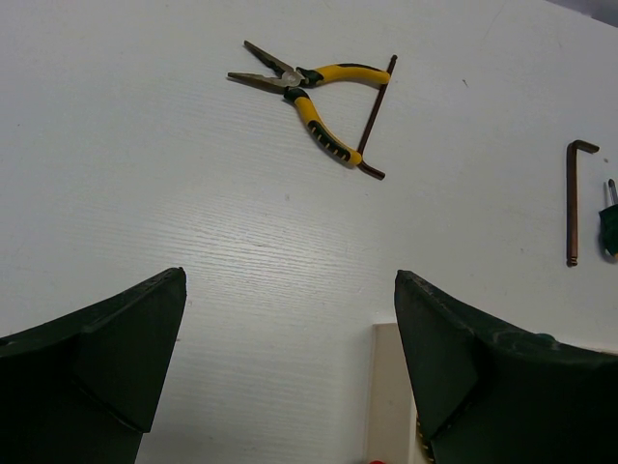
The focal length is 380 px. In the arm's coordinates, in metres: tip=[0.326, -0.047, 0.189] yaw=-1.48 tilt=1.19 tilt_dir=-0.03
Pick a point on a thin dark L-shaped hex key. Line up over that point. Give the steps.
Thin dark L-shaped hex key: pixel (373, 115)
Spot straight below the gripper: (237, 314)
Gap right in the picture: about 0.127 m
Gap up in the picture: about 0.203 m
Picture right, in the arm's axes = (cos(yaw), sin(yaw)) = (cos(-1.48), sin(-1.48)) = (0.091, -0.996)
Picture up, in the arm's axes = (-sin(yaw), cos(yaw)) = (0.996, 0.091)
Move = gap right * picture right + gap up * picture up = 0.127 * (0.091, -0.996) + 0.203 * (0.996, 0.091) = (0.214, -0.108) m
Goal = tip + move = (0.326, -0.047) + (0.214, -0.108) = (0.540, -0.155) m
Distance to move = sqrt(0.214^2 + (-0.108)^2) = 0.240 m
Lined up already (within 0.02 m)? 0.240 >= 0.02, so no
